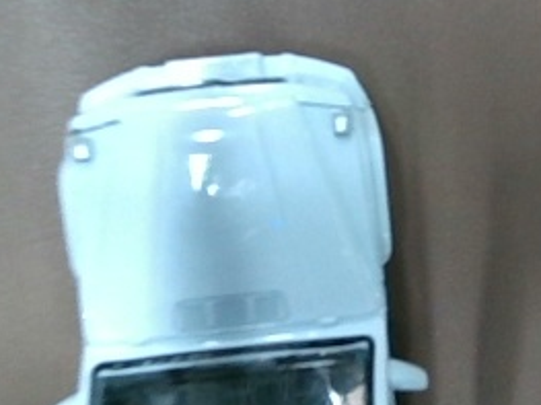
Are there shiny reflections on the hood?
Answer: Yes, there are.
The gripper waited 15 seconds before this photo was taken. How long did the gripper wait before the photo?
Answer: 15 seconds
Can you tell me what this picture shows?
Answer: It shows a slightly blurry view from above of the front of a white toy vehicle with a dark windshield, resting on a brown surface.
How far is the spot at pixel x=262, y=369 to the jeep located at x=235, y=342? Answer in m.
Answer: 0.006 metres.
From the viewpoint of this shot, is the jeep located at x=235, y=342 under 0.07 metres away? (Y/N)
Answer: N.
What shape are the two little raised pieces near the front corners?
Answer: Small and roughly square
